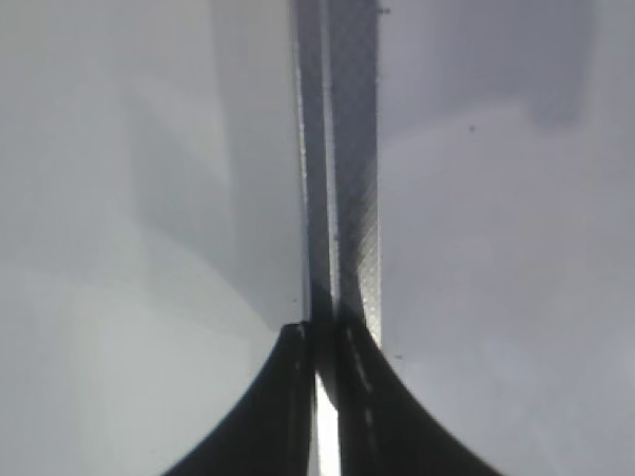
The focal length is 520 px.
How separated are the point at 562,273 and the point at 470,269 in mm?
22

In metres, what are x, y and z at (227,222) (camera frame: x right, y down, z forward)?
(-0.020, -0.004, 0.115)

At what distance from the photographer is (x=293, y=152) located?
11.0 centimetres

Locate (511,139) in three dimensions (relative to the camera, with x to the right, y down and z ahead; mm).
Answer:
(41, -21, 111)

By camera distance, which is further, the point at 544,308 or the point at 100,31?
the point at 544,308

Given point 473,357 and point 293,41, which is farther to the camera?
point 473,357

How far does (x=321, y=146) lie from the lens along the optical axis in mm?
110

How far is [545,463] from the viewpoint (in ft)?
0.469

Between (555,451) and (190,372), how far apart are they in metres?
0.099

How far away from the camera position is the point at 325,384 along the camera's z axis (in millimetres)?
127

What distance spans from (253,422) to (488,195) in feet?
0.232

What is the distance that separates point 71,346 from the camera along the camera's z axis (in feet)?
0.407

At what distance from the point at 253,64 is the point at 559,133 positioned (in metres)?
0.066

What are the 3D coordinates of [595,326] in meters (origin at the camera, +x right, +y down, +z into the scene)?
(0.068, 0.022, 0.129)

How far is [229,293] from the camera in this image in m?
0.121

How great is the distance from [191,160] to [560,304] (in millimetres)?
92

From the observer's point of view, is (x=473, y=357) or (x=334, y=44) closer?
(x=334, y=44)

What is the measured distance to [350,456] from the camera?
0.085 m

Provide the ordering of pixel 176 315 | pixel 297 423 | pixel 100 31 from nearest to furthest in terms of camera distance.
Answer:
pixel 297 423
pixel 100 31
pixel 176 315

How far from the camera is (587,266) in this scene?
12.3 centimetres

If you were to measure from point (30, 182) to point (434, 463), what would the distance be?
96 millimetres

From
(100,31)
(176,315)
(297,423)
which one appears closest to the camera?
(297,423)

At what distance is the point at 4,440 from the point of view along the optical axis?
0.132m
